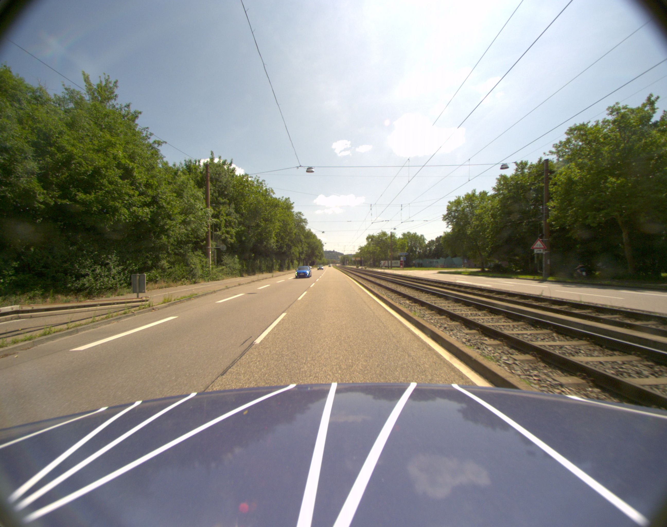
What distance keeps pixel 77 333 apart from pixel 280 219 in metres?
34.1

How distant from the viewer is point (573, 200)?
21076mm

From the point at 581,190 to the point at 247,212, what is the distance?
35.0m

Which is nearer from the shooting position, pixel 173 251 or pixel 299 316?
pixel 299 316

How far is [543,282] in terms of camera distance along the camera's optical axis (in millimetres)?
19753

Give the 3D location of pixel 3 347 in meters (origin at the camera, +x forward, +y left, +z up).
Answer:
(4.85, 6.85, -1.69)

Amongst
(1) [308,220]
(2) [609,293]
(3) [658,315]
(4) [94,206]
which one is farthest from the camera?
(1) [308,220]

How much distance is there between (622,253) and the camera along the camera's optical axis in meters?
22.1

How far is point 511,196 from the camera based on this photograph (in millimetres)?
29419

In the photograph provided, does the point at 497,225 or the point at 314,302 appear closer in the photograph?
the point at 314,302

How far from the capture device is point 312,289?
15476 millimetres

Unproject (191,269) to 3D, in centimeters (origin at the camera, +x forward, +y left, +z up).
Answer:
(1909, 1169, -30)

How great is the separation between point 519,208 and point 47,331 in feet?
132

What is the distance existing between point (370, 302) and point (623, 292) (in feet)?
49.7

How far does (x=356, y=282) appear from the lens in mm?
19262

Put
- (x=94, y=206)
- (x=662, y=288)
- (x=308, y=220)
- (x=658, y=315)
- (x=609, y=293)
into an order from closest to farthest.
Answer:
(x=658, y=315)
(x=94, y=206)
(x=609, y=293)
(x=662, y=288)
(x=308, y=220)

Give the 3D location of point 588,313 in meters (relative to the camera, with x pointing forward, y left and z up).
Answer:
(6.97, -7.54, -1.42)

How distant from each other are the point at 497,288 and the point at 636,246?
1716cm

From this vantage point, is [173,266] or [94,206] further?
[173,266]

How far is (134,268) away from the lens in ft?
43.5

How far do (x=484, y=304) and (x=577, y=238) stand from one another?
92.0 ft

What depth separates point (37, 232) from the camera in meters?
9.11

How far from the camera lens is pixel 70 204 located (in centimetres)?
972
